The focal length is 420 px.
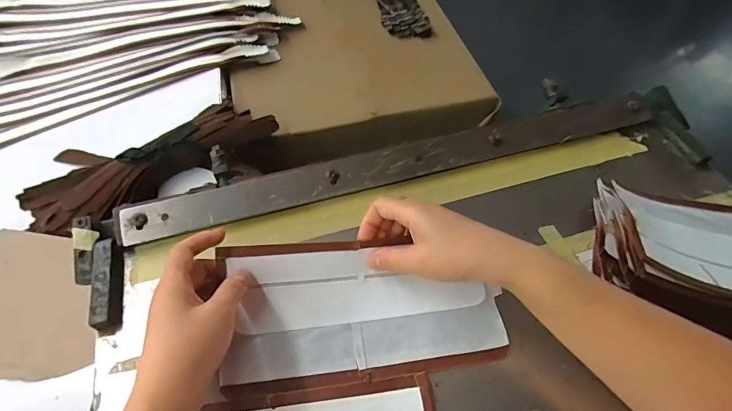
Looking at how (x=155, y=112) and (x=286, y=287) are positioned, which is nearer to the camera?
(x=286, y=287)

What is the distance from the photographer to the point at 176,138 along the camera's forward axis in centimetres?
56.8

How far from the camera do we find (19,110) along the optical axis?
0.685 meters

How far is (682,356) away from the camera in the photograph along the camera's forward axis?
257 mm

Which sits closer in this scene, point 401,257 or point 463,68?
point 401,257

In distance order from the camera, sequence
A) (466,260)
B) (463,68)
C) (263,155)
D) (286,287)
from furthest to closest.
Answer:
(463,68), (263,155), (286,287), (466,260)

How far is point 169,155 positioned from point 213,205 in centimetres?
20.3

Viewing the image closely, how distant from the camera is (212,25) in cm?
81.6

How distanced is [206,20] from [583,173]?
0.739 metres

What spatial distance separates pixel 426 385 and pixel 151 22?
84.5 centimetres

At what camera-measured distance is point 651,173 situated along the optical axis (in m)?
0.461

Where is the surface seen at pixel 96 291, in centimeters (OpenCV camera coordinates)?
(-22.4, 7.1, 35.2)

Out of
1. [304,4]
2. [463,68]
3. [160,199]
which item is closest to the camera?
[160,199]

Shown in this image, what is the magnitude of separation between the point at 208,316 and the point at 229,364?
6.3 cm

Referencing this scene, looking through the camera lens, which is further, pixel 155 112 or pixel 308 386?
pixel 155 112

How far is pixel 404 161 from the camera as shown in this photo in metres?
0.440

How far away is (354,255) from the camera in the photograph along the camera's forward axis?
36.4 cm

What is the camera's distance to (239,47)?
75.0cm

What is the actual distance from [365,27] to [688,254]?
0.689 m

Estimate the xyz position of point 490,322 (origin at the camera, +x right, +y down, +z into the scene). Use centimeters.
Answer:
(10.4, 9.8, 35.4)

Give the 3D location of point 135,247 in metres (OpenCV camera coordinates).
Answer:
(-0.211, 0.039, 0.389)

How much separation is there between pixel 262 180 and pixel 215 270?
112 mm

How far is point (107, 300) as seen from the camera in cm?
35.1
